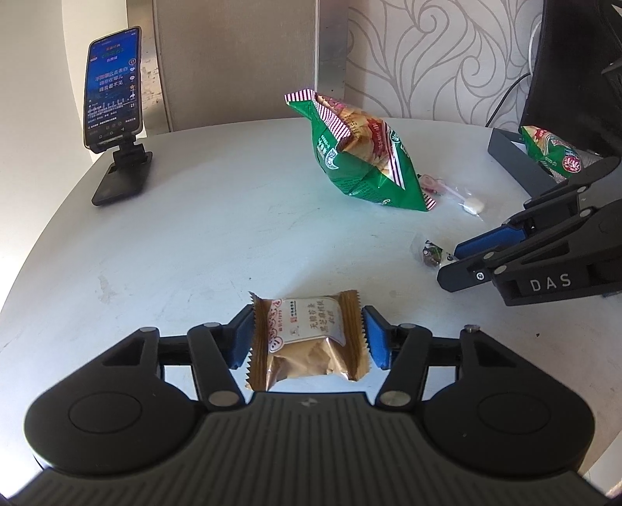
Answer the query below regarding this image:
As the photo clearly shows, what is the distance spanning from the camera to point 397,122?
0.441 metres

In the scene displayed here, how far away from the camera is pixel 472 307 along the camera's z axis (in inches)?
6.80

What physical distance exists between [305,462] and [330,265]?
166 mm

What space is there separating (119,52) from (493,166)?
52.1 cm

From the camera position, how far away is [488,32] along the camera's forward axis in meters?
0.429

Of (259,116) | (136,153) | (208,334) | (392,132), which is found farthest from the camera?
(259,116)

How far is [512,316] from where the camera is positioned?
0.539 ft

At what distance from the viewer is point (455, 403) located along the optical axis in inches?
2.04

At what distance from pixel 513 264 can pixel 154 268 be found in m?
0.228

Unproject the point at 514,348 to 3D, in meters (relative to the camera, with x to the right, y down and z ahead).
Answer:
(0.133, 0.068, 0.145)

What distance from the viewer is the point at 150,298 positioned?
0.176 m

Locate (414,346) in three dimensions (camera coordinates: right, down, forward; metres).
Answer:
(0.034, 0.033, 0.085)

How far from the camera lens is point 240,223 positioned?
0.235 metres

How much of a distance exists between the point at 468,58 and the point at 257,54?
1.505ft

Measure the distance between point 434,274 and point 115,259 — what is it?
251 millimetres

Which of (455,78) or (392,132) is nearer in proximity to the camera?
(392,132)

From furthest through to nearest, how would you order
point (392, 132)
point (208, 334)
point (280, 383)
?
1. point (392, 132)
2. point (280, 383)
3. point (208, 334)

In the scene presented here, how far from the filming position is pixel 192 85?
1.441 feet

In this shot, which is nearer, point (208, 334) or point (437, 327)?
point (208, 334)

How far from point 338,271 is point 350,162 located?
7.4cm

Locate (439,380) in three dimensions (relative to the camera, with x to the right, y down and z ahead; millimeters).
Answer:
(73, 76, 138)

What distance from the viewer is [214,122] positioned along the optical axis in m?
0.494

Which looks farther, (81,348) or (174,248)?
(174,248)
